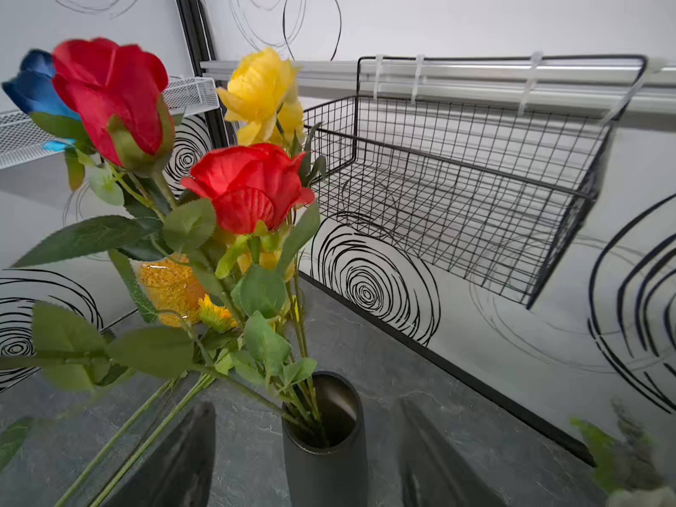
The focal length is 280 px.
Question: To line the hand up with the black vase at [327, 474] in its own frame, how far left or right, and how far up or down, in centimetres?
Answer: right 1.9 centimetres and down 17.8 centimetres

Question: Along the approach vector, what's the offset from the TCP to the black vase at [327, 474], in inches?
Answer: ~2.9 inches

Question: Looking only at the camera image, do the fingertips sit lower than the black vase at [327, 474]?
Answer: no

